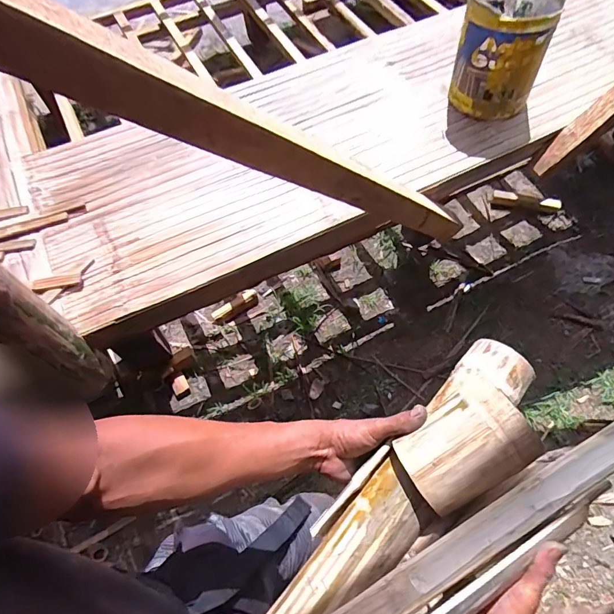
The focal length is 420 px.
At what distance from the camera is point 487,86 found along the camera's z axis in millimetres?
877

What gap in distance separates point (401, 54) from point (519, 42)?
0.37 m

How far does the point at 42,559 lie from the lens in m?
0.23

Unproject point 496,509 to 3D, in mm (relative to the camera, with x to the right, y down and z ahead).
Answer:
(182, 195, 380)

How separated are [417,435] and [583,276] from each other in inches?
65.40

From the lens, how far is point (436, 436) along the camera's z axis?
39.7cm

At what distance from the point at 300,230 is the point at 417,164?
0.952 feet

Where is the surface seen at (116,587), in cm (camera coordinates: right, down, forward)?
(-13.5, 19.9, 29.1)

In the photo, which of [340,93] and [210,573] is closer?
[210,573]

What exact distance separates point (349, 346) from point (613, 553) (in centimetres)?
105.2

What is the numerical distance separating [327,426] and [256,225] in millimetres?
466

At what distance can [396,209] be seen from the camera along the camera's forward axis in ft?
2.47

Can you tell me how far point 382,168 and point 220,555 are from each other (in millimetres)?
745

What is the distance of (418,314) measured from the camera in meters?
1.66

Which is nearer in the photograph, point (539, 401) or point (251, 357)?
point (539, 401)

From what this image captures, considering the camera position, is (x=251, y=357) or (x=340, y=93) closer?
(x=340, y=93)

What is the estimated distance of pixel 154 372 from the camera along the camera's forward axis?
5.016 feet

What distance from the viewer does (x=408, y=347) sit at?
157.2cm

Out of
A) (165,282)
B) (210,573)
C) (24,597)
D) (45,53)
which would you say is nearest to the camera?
(24,597)

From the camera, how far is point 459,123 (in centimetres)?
93.6

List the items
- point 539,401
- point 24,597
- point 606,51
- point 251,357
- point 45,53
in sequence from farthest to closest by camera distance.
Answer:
point 251,357 → point 539,401 → point 606,51 → point 45,53 → point 24,597

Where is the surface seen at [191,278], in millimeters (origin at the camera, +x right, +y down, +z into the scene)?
(-201, -47, 757)

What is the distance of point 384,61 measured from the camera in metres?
1.08
